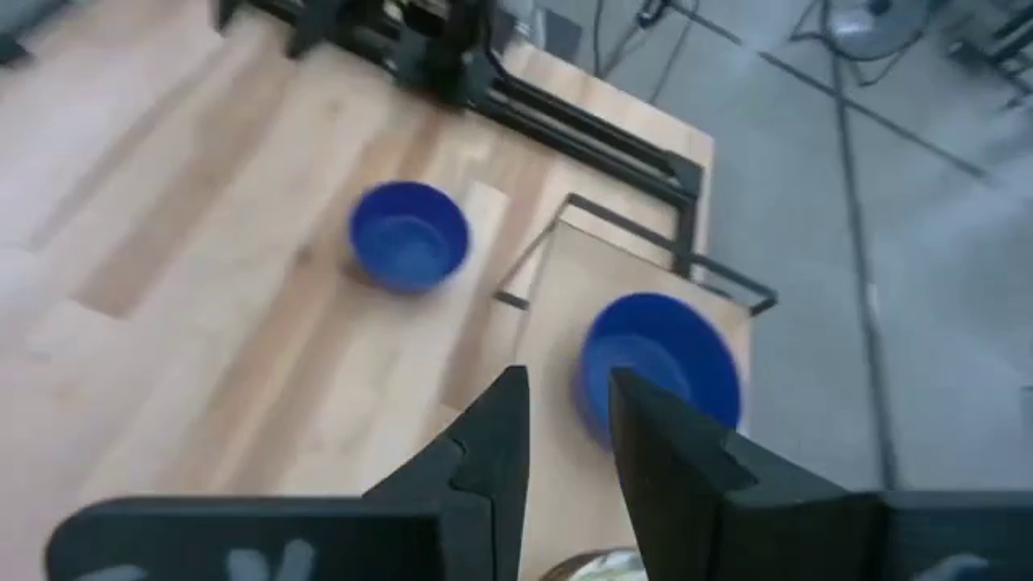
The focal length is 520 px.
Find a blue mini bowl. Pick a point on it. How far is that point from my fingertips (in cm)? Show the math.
Where the fingertips would meet: pixel (568, 381), depth ≈ 10.9 cm
Blue mini bowl: pixel (407, 226), depth ≈ 56.4 cm
Ahead = object depth - fingertip depth = 56.4 - 10.9 = 45.5 cm
Right of the fingertips ≈ -13.0 cm
Down from the fingertips ≈ -9.0 cm
Straight-line distance = √(ahead² + right² + down²) = √(45.5² + (-13.0)² + (-9.0)²) = 48.2 cm
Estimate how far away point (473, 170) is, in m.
0.640
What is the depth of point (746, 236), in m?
1.990
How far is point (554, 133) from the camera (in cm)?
70.3
